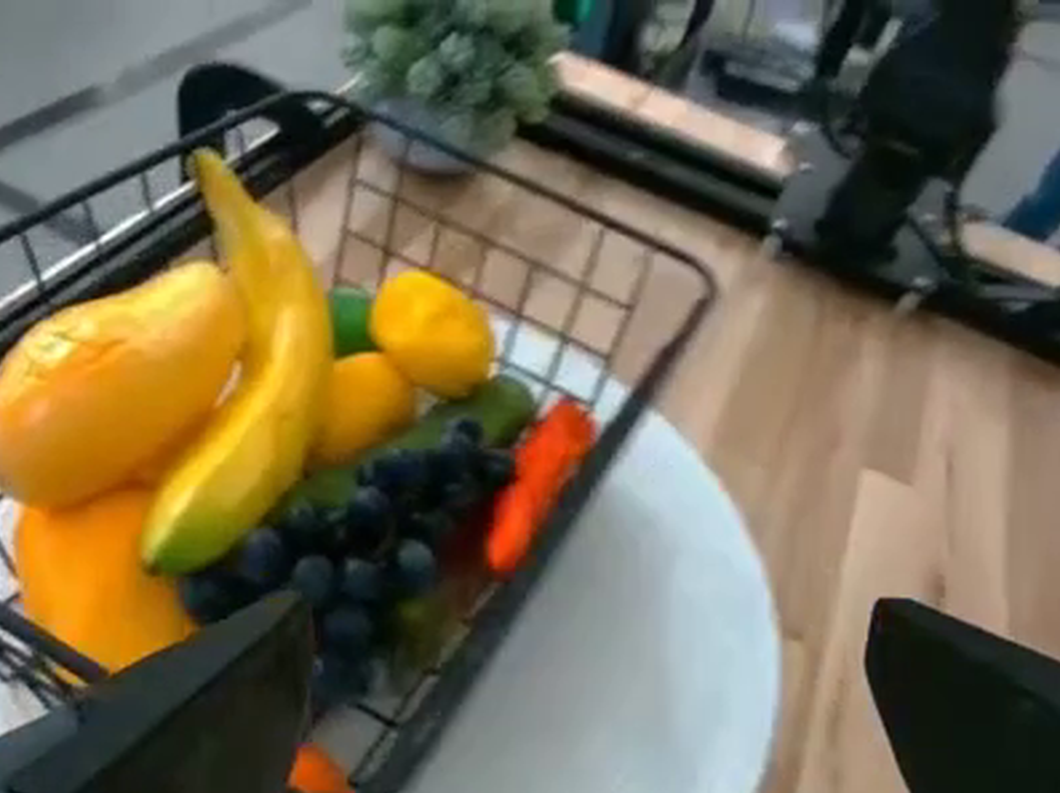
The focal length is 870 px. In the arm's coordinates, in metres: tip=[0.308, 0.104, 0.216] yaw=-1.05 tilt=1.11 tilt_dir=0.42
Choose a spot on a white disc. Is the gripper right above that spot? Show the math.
White disc: at (604, 722)
Where the gripper would land: below the image
Offset right in the image ≈ 0.066 m
Offset up in the image ≈ 0.113 m
Image right, in the arm's axes = (cos(yaw), sin(yaw)) = (cos(-1.05), sin(-1.05)) = (0.498, -0.867)
Image up, in the arm's axes = (-sin(yaw), cos(yaw)) = (0.867, 0.498)
Move = offset right × image right + offset up × image up = 0.066 × (0.498, -0.867) + 0.113 × (0.867, 0.498) = (0.131, -0.001) m
Target = tip + move = (0.308, 0.104) + (0.131, -0.001) = (0.439, 0.103) m
Distance to move = √(0.131² + (-0.001)²) = 0.131 m
Lined up (within 0.02 m)? 0.131 ≥ 0.02, so no
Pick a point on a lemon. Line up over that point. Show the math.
Lemon: at (428, 327)
Where the gripper would land: below the image
Offset right in the image ≈ -0.027 m
Offset up in the image ≈ 0.258 m
Image right, in the arm's axes = (cos(yaw), sin(yaw)) = (cos(-1.05), sin(-1.05)) = (0.498, -0.867)
Image up, in the arm's axes = (-sin(yaw), cos(yaw)) = (0.867, 0.498)
Move = offset right × image right + offset up × image up = -0.027 × (0.498, -0.867) + 0.258 × (0.867, 0.498) = (0.210, 0.152) m
Target = tip + move = (0.308, 0.104) + (0.210, 0.152) = (0.518, 0.256) m
Distance to move = √(0.210² + 0.152²) = 0.259 m
Lined up already (within 0.02 m)? 0.259 ≥ 0.02, so no
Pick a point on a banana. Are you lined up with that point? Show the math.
Banana: at (249, 375)
Where the gripper would land: below the image
Offset right in the image ≈ -0.095 m
Offset up in the image ≈ 0.207 m
Image right, in the arm's axes = (cos(yaw), sin(yaw)) = (cos(-1.05), sin(-1.05)) = (0.498, -0.867)
Image up, in the arm's axes = (-sin(yaw), cos(yaw)) = (0.867, 0.498)
Move = offset right × image right + offset up × image up = -0.095 × (0.498, -0.867) + 0.207 × (0.867, 0.498) = (0.132, 0.185) m
Target = tip + move = (0.308, 0.104) + (0.132, 0.185) = (0.440, 0.289) m
Distance to move = √(0.132² + 0.185²) = 0.227 m
Lined up (within 0.02 m)? 0.227 ≥ 0.02, so no
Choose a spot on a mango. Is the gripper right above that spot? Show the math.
Mango: at (100, 388)
Where the gripper would land: below the image
Offset right in the image ≈ -0.134 m
Offset up in the image ≈ 0.161 m
Image right, in the arm's axes = (cos(yaw), sin(yaw)) = (cos(-1.05), sin(-1.05)) = (0.498, -0.867)
Image up, in the arm's axes = (-sin(yaw), cos(yaw)) = (0.867, 0.498)
Move = offset right × image right + offset up × image up = -0.134 × (0.498, -0.867) + 0.161 × (0.867, 0.498) = (0.073, 0.196) m
Target = tip + move = (0.308, 0.104) + (0.073, 0.196) = (0.381, 0.300) m
Distance to move = √(0.073² + 0.196²) = 0.209 m
Lined up (within 0.02 m)? 0.209 ≥ 0.02, so no
